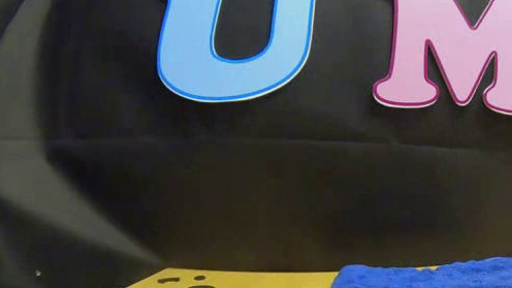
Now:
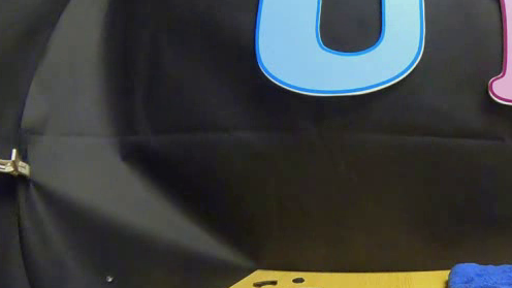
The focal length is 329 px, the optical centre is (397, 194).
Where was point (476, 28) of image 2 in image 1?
[367, 31]
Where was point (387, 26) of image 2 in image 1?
[276, 32]
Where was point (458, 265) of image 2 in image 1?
[347, 267]
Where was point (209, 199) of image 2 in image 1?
[119, 201]
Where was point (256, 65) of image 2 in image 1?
[156, 73]
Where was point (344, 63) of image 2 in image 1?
[232, 70]
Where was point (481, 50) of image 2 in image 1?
[371, 52]
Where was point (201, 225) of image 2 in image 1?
[114, 225]
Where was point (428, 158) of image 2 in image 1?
[312, 161]
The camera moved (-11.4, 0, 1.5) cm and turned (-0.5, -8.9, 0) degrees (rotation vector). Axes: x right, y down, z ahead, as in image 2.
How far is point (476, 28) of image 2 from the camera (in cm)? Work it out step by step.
In image 1: (367, 31)
Lens distortion: too large to triangulate
Estimated depth ≈ 50.5 cm
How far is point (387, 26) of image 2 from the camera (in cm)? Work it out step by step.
In image 1: (276, 32)
Lens distortion: too large to triangulate
Estimated depth ≈ 49.1 cm
